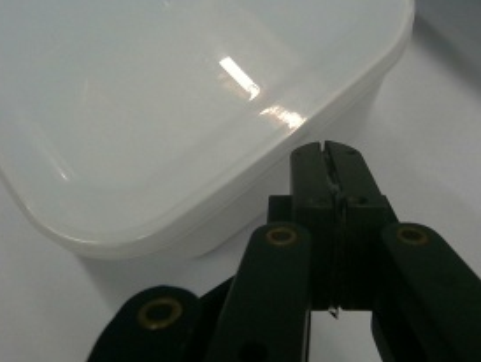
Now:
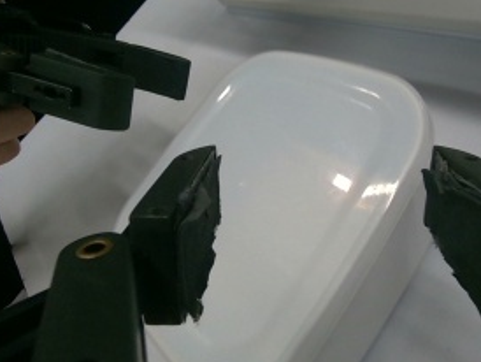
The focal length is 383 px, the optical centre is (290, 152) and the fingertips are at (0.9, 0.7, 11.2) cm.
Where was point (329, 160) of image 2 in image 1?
[266, 36]
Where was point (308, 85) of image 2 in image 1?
out of view
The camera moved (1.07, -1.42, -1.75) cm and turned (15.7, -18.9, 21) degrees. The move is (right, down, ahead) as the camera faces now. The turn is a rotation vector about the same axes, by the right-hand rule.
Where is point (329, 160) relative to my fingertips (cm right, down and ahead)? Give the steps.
In image 1: (266, 36)
Lens distortion: small
With the camera's turn undone = (266, 36) rotated by (-15.7, 18.9, -21) degrees = (370, 135)
Disparity in x = 370 - 329 = 41 px
Pixels from centre = 370 - 290 = 80 px
Depth = (focal length · move right - pixels from centre · move ahead) / disparity = (383 · 1.07 - 80 · (-1.75)) / 41 = (409.81 - (-140)) / 41 = 549.81 / 41 = 13.4 cm
Right of the camera = (x - centre x) · depth / focal length = (329 - 290) · 13.4 / 383 = 1.4 cm
Down from the camera = (y - centre y) · depth / focal length = (160 - 152) · 13.4 / 383 = 0.3 cm
From the fingertips = (right, down, depth) - fingertips = (1.4, 0.3, 13.4) - (0.9, 0.7, 11.2) = (0.5, -0.4, 2.2) cm
Between the fingers? no
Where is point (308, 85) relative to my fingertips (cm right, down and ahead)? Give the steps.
In image 1: out of view, so can't triangulate
Estimated depth ≈ 16.0 cm
Right of the camera = (x - centre x) · depth / focal length = (308 - 290) · 16.0 / 383 = 0.8 cm
Down from the camera = (y - centre y) · depth / focal length = (85 - 152) · 16.0 / 383 = -2.8 cm
From the fingertips = (right, down, depth) - fingertips = (0.8, -2.8, 16.0) - (0.9, 0.7, 11.2) = (-0.1, -3.5, 4.8) cm
Between the fingers? no
